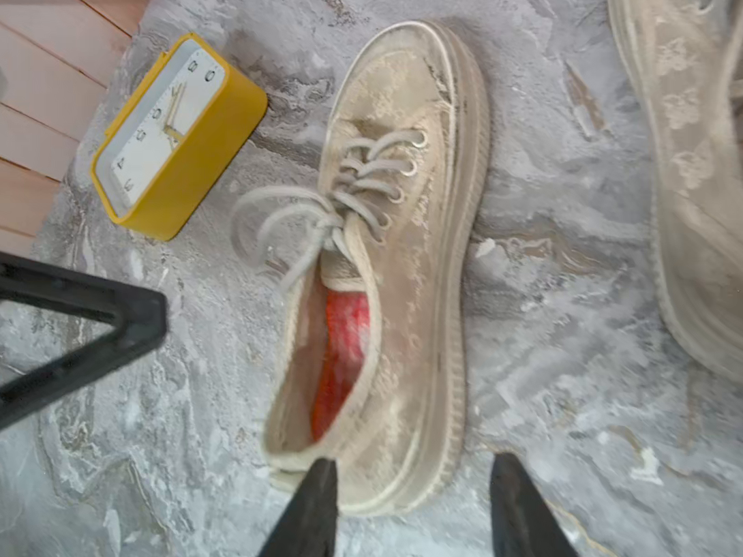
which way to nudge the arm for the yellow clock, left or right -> Aligning the TCP with the yellow clock requires a shift to the left.
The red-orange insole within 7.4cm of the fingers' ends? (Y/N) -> N
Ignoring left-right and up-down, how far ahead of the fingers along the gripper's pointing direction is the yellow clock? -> Depth-wise, along the approach, the yellow clock lies in front of the fingers by 29.1cm.
